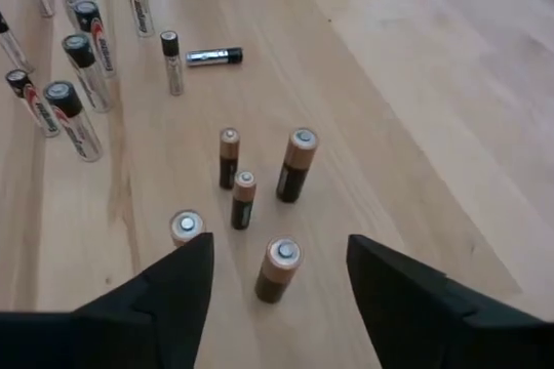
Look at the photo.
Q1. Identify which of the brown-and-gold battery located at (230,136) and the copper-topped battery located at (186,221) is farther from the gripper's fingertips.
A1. brown-and-gold battery

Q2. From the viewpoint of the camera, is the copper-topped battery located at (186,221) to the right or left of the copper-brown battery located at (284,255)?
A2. left

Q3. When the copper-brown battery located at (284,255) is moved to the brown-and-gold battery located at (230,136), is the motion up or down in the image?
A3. up

